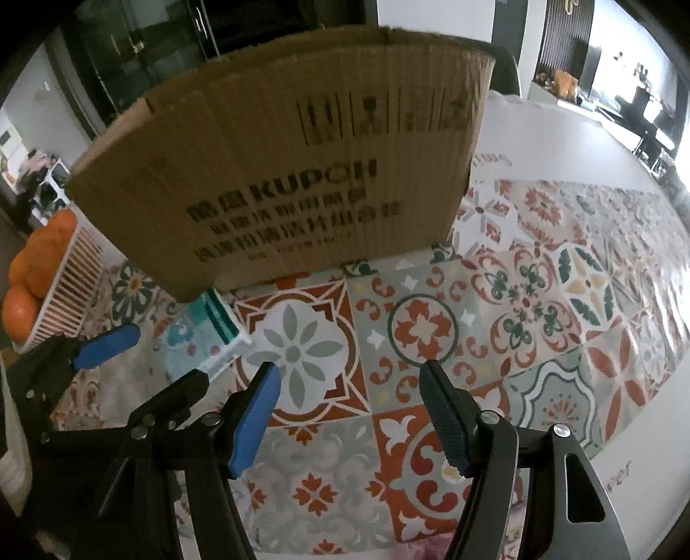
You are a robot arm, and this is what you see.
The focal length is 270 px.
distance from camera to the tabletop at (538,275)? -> 18.7 cm
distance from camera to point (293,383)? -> 17.1 cm
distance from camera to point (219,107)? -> 7.6 cm
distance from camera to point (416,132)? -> 10.6 cm
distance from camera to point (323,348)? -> 18.0 cm
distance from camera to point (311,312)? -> 19.2 cm
